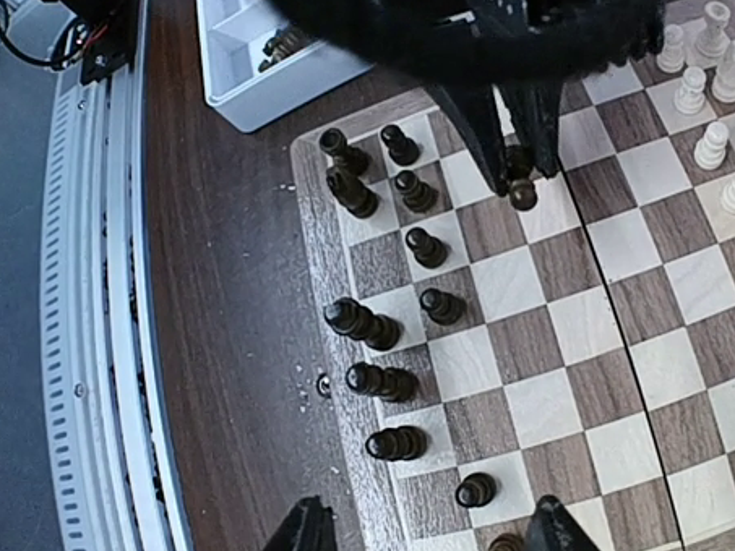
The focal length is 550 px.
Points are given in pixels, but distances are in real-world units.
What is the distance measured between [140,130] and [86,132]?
0.076 m

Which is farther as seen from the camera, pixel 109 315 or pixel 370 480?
pixel 109 315

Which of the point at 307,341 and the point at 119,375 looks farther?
the point at 119,375

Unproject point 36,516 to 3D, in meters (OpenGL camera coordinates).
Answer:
(-0.268, -0.197, -0.363)

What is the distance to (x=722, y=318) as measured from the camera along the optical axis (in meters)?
0.210

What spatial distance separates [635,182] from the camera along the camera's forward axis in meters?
0.241

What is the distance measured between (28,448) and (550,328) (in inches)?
16.06

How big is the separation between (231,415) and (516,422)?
17.3 centimetres

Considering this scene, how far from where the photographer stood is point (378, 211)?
291 millimetres

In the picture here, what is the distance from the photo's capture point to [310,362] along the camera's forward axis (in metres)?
0.311

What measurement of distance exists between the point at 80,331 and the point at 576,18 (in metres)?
0.407

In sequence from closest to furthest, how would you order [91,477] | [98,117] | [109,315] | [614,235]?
[614,235]
[91,477]
[109,315]
[98,117]

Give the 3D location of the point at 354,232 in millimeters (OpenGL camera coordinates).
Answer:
(-7, 23, -294)

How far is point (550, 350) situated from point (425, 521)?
0.098 metres

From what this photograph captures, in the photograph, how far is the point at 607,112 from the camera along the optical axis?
0.255m

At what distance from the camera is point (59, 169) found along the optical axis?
0.460 m

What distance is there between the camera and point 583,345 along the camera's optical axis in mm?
233

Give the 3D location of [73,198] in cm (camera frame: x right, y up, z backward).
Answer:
(-26.0, 6.2, -43.7)

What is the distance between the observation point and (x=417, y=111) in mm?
299

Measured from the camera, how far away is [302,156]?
32.1cm

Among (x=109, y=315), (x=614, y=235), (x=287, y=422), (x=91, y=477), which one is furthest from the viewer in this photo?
(x=109, y=315)

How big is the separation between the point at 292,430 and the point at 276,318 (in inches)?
2.64

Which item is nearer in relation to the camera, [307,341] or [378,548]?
[378,548]
